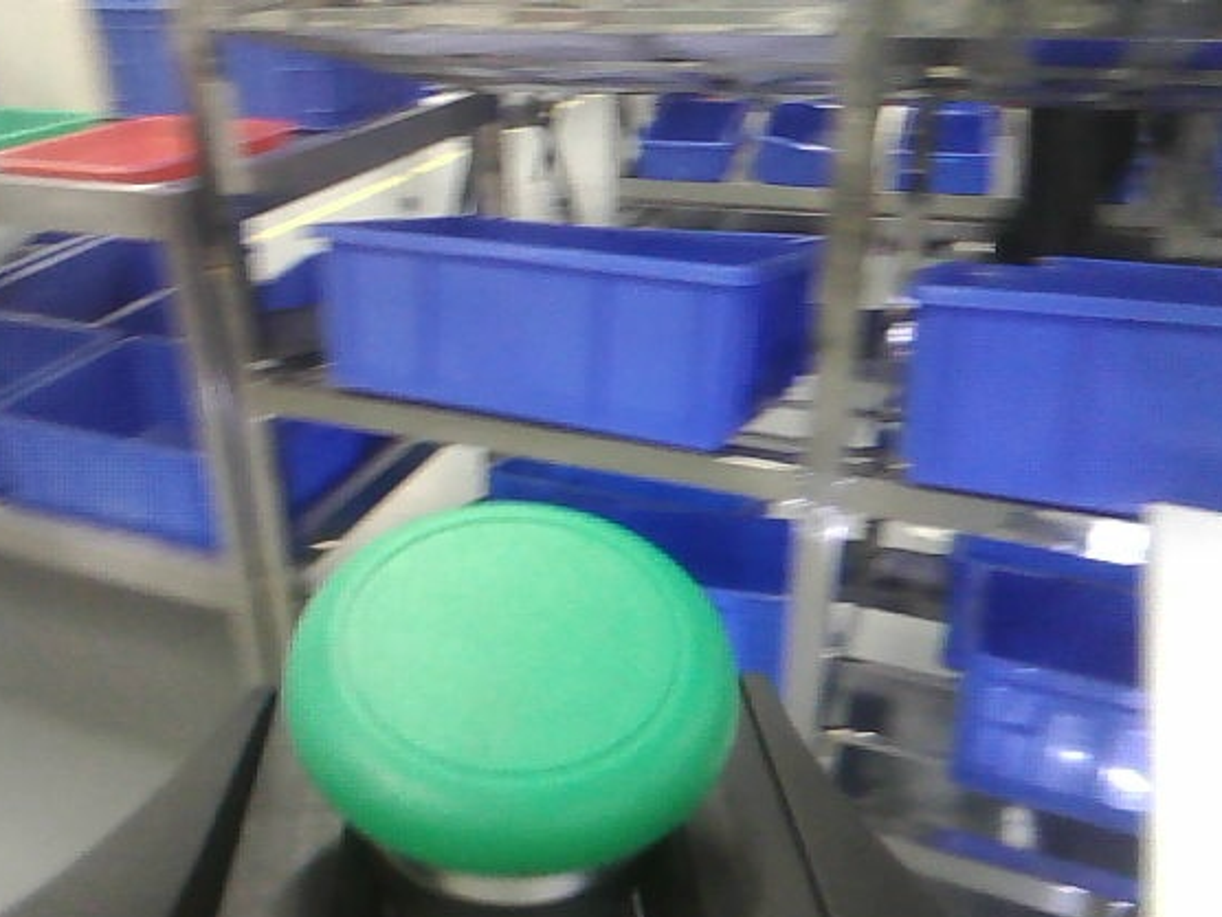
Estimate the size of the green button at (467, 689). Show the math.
True span ≈ 3.7 cm
Endpoints: (286, 689), (735, 689)
Apparent span = 735 − 286 = 449 px
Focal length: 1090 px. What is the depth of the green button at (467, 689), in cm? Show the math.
Distance = focal length × true span ÷ apparent span = 1090 × 3.7 ÷ 449 = 9.0 cm
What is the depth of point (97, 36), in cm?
163.3
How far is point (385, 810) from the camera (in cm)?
8.3
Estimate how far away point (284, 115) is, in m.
1.544
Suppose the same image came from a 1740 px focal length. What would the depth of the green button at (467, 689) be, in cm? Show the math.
Distance = focal length × true span ÷ apparent span = 1740 × 3.7 ÷ 449 = 14.3 cm
